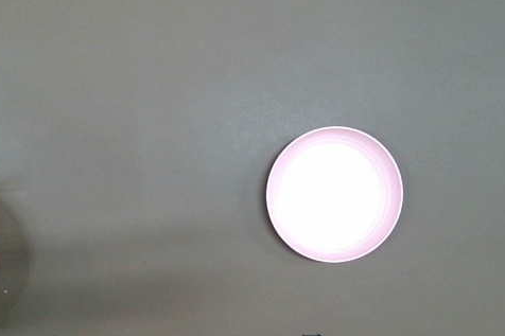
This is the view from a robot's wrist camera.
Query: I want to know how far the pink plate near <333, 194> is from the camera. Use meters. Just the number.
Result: 0.612
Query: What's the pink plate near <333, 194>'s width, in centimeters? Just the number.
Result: 20.1
